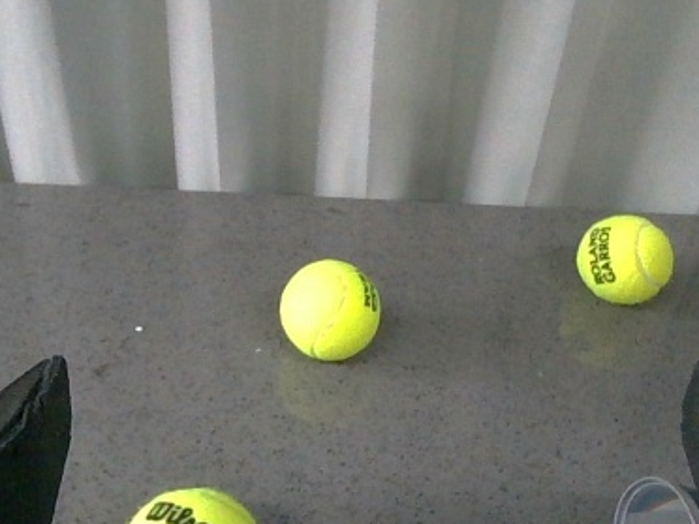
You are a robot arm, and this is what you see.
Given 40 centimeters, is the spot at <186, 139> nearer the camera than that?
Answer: no
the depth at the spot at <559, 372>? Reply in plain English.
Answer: Approximately 53.2 centimeters.
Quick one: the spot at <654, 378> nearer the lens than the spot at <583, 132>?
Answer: yes
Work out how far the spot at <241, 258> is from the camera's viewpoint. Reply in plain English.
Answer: Maybe 61.1 centimeters.
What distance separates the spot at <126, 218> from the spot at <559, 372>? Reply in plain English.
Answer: Somewhere around 37.6 centimeters.
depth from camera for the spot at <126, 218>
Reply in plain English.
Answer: I'd estimate 64.6 centimeters.
